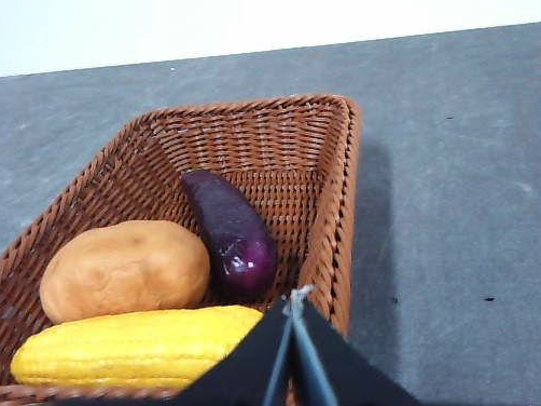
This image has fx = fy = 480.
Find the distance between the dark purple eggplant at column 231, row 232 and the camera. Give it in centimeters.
I'd say 27.9 cm.

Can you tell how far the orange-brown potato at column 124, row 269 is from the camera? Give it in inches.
Approximately 9.6 in.

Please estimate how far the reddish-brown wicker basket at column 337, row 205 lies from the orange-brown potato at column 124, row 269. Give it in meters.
Roughly 0.117 m.

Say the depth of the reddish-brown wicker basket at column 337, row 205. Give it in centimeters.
27.1 cm, roughly.

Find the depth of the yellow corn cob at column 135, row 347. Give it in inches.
The depth is 8.6 in.

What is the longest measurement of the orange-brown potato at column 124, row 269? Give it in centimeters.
I make the orange-brown potato at column 124, row 269 about 8.8 cm.

